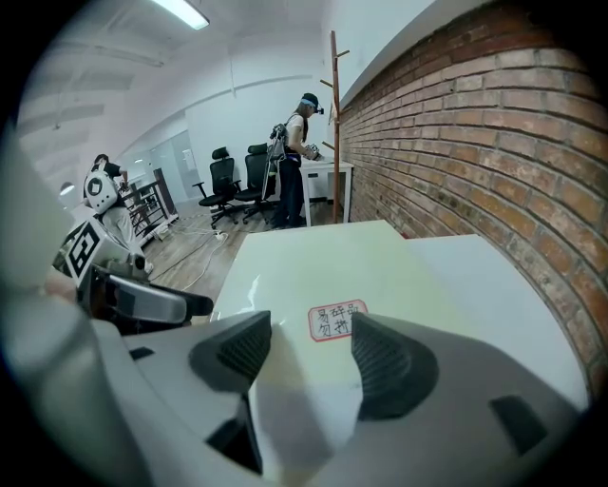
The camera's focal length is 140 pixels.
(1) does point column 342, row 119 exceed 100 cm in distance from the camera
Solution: Yes.
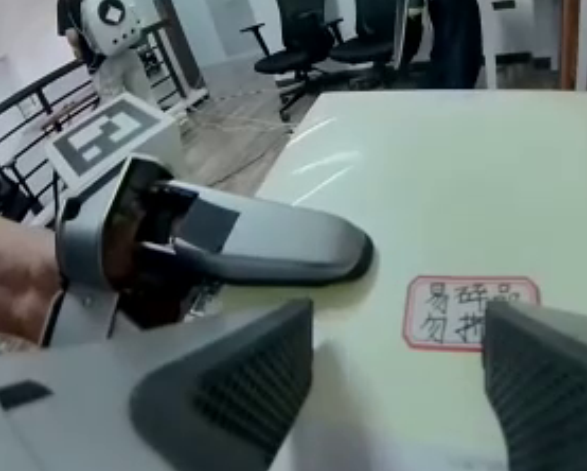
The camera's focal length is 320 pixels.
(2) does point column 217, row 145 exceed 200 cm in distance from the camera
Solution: Yes.
